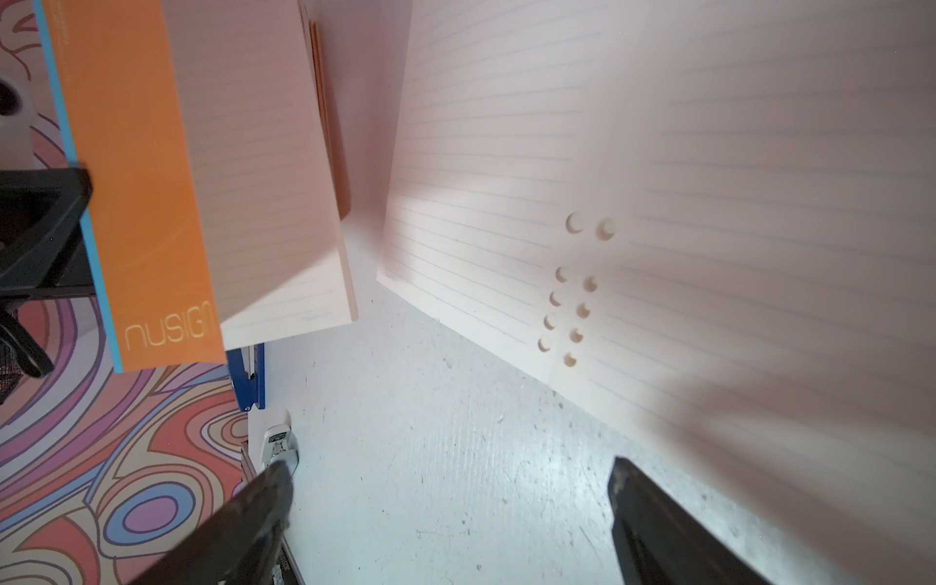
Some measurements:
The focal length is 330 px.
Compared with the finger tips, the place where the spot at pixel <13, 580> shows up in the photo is lower.
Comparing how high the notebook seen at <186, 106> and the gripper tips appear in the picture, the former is higher.
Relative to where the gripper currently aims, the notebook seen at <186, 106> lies 141 millimetres left and 93 millimetres up.
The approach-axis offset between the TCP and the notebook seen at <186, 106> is 128 millimetres.
